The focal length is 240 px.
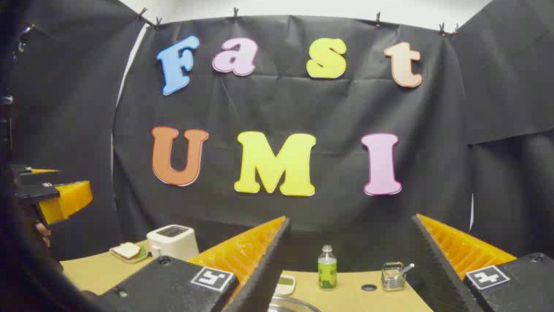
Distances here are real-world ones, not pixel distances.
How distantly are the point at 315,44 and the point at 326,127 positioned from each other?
20.39 inches

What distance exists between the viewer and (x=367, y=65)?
39.63 inches

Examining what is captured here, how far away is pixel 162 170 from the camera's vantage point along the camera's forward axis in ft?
3.314

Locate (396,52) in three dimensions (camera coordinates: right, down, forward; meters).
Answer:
(0.594, -0.607, 0.977)

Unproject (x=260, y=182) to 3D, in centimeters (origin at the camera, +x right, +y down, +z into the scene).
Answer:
(-7.5, 13.1, 101.8)

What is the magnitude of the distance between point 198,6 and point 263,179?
5.513 ft

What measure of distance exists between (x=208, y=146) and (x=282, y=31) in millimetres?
768

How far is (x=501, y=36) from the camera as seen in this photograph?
0.504 metres

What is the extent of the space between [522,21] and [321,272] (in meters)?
1.292

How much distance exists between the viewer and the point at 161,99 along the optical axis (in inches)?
41.45

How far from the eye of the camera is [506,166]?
56.0cm

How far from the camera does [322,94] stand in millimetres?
1025

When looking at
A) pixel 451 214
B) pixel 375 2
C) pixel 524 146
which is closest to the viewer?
pixel 524 146

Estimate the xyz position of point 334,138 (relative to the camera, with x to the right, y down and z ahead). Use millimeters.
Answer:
(249, -83, 985)

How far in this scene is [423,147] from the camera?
902 mm

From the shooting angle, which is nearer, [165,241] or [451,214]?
[165,241]

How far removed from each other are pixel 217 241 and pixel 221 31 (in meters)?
1.192

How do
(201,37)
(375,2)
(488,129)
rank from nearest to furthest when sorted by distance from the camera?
(488,129) < (201,37) < (375,2)

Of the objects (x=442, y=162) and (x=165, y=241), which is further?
(x=442, y=162)

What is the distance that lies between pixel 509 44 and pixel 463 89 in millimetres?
394

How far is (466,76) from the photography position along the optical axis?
32.01 inches

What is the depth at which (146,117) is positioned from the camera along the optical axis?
104.0 cm

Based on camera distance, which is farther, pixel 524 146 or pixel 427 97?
pixel 427 97
